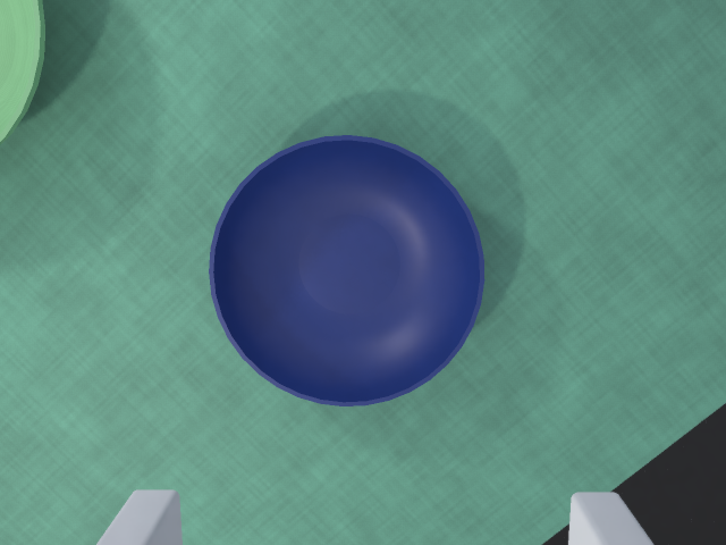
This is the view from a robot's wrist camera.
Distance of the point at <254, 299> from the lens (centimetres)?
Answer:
44.1 cm
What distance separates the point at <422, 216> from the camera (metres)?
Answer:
0.432 m
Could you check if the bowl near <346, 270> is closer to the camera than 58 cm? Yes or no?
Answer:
yes
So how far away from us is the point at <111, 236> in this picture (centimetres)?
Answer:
45.4 cm
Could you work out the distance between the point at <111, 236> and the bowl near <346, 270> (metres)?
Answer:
0.166 m
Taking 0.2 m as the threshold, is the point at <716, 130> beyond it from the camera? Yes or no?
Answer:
yes
